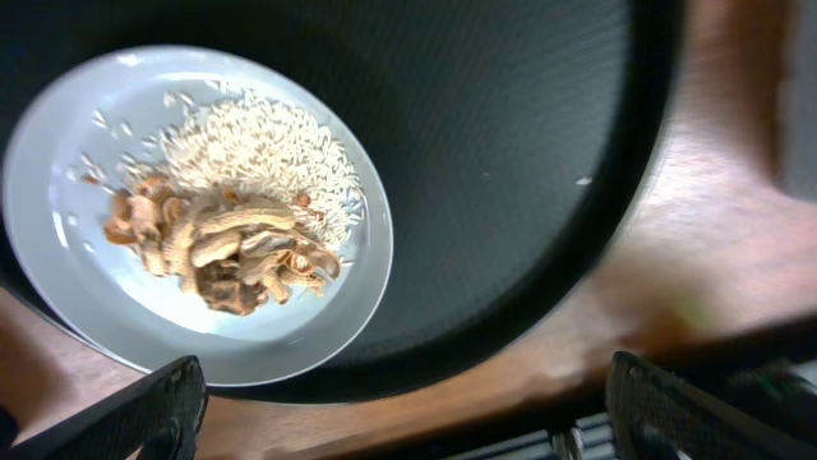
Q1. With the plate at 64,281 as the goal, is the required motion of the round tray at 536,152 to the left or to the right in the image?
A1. left

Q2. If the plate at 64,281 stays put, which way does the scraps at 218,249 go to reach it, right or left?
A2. left

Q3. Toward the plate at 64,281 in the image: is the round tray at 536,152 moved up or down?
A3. down

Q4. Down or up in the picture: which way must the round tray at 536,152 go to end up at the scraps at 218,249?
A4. down

